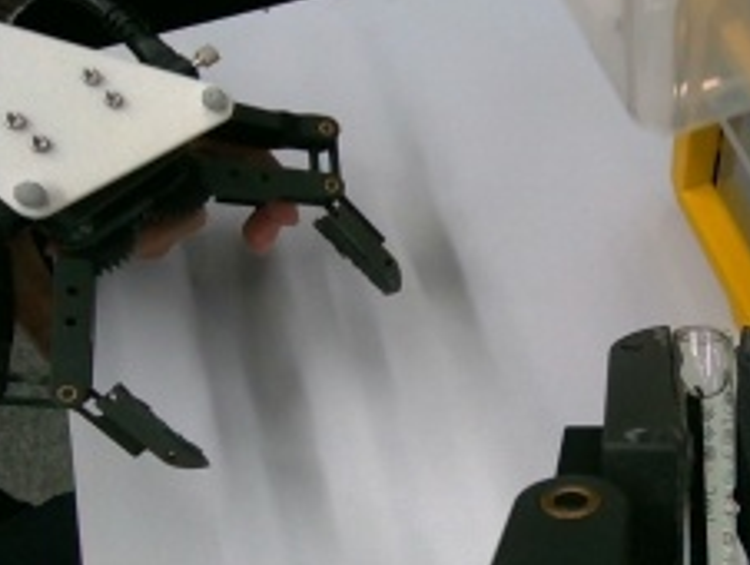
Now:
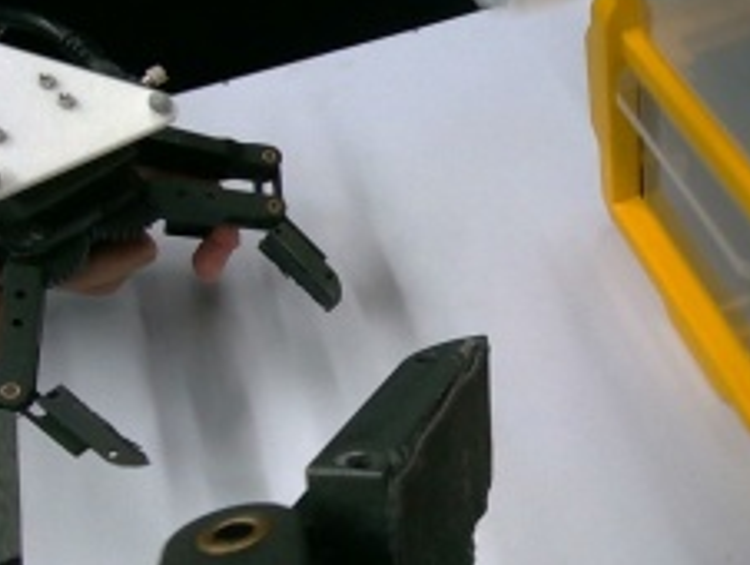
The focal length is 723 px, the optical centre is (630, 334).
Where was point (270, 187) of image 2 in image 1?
[326, 162]
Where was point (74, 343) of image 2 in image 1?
[122, 312]
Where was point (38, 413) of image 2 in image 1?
[95, 413]
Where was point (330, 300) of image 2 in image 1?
[389, 288]
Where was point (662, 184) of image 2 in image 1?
[741, 182]
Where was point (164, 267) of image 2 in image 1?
[213, 230]
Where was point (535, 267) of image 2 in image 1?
[597, 251]
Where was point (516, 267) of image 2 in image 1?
[576, 249]
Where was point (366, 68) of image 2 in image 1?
[417, 3]
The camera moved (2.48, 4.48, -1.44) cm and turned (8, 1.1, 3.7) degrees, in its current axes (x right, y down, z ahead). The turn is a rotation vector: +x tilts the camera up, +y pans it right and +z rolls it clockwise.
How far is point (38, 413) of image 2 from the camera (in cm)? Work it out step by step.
Match in image 1: (95, 413)
Lens distortion: too large to triangulate
Depth by eye ≈ 25.2 cm
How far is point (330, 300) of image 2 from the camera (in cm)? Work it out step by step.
Match in image 1: (389, 288)
Lens distortion: small
Without the rotation = (389, 288) rotated by (-8, -1.1, -3.7) degrees = (374, 405)
Disparity in y = 405 − 300 = 105 px
Pixels from centre = 405 − 334 = 71 px
Depth = (focal length × move down − pixels from centre × move ahead) ÷ disparity = (723 × 4.48 − 71 × (-1.44)) ÷ 105 = (3239.04 − (-102.24)) ÷ 105 = 3341.28 ÷ 105 = 31.8 cm
